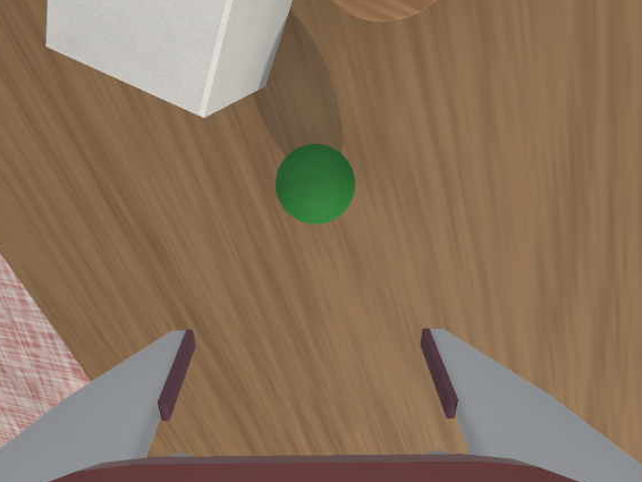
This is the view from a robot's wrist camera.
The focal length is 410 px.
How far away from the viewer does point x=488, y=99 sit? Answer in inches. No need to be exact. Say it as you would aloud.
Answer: six inches
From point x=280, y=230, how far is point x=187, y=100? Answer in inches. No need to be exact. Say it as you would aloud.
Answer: four inches
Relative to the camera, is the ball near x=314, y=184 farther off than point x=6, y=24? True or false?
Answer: false
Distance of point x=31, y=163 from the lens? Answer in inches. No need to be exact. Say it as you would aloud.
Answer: nine inches
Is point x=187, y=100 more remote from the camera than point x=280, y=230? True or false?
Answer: false
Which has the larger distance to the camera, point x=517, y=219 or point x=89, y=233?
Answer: point x=89, y=233
